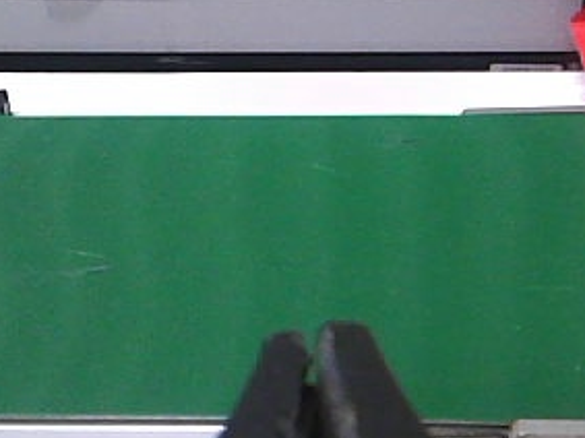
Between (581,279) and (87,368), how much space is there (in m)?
0.138

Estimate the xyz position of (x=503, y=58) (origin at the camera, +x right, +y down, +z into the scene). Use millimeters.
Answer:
(116, -88, 552)

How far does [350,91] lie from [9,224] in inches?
9.89

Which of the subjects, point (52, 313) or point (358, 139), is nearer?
point (52, 313)

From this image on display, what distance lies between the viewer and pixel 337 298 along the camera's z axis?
28.7 cm

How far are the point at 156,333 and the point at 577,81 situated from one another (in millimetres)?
330

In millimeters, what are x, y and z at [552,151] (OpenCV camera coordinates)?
(89, -23, 345)

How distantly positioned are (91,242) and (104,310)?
0.034 meters

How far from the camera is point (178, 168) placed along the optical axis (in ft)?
1.140

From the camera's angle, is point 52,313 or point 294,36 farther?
point 294,36

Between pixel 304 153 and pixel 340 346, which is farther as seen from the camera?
pixel 304 153

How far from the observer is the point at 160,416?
255mm

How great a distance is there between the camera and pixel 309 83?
545 millimetres

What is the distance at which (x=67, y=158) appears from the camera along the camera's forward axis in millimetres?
355

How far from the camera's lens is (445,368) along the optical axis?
0.262m

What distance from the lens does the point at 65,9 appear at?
1.822 feet

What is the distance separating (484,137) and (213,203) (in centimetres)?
9.9

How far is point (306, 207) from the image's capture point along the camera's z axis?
32.4cm

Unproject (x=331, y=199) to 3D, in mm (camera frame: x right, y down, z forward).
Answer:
(13, -6, 328)

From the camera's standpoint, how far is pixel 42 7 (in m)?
0.559

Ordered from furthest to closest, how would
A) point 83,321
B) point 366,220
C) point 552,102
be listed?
point 552,102
point 366,220
point 83,321

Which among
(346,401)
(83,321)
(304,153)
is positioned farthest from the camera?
(304,153)

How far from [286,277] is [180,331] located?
3.5cm
